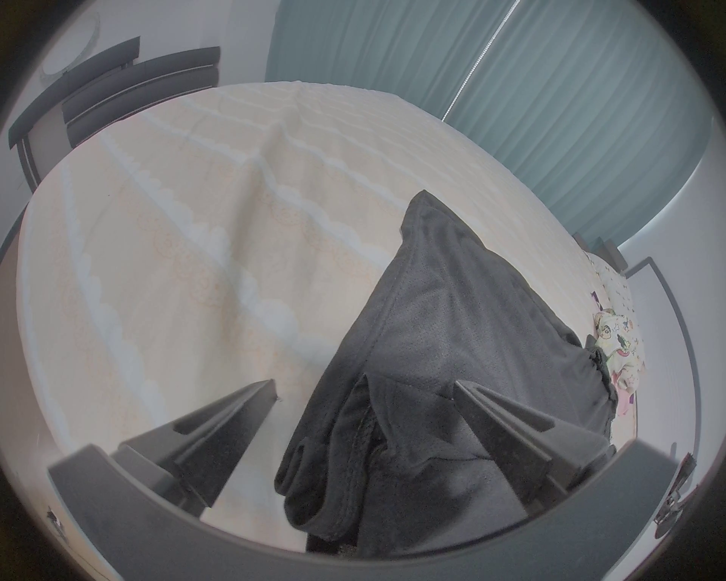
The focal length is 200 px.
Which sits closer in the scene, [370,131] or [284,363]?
[284,363]

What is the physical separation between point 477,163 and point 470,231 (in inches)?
17.72

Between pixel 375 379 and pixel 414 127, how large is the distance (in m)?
0.574

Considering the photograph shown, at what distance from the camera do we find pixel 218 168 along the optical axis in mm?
127

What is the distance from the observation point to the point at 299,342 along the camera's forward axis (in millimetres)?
94

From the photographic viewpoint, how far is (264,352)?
3.35 inches

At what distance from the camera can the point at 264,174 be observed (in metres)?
0.137

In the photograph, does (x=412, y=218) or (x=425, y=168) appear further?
(x=425, y=168)

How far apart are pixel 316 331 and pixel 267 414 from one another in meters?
0.047

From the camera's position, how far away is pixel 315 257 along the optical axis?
120 mm

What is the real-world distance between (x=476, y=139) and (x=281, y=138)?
1456mm

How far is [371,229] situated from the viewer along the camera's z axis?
0.149m

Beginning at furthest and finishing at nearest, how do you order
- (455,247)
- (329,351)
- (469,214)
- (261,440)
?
(469,214) > (455,247) > (329,351) > (261,440)

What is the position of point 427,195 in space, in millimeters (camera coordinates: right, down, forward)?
(70, -100, 189)

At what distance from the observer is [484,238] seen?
0.706 ft

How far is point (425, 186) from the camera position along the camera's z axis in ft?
0.722

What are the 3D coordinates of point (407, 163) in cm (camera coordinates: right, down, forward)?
(6.3, -17.6, 24.0)

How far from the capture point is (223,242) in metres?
0.100

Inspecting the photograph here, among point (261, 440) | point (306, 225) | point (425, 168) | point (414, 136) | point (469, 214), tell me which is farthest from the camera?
point (414, 136)

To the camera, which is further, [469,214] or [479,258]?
[469,214]

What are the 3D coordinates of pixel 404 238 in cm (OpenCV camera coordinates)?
(3.5, -4.2, 15.6)

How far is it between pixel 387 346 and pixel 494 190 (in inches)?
17.86

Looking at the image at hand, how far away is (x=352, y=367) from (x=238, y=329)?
5.9 cm
